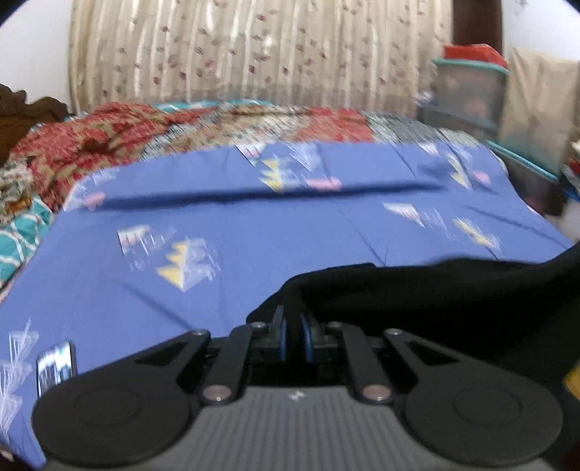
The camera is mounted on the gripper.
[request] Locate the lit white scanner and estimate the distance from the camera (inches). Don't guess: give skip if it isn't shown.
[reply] skip
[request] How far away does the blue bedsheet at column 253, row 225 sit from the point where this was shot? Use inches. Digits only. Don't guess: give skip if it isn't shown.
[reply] 20.4
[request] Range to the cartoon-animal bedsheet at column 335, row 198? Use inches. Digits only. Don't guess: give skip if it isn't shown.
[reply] skip
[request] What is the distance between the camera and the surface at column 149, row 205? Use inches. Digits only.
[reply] 22.4
